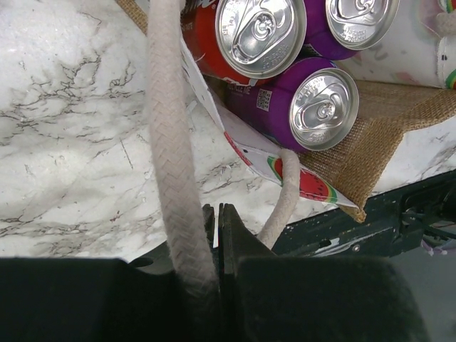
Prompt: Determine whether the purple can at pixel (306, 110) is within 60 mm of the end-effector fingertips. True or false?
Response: false

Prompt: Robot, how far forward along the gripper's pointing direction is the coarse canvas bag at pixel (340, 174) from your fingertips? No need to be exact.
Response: approx. 37 mm

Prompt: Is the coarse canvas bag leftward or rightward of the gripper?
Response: right

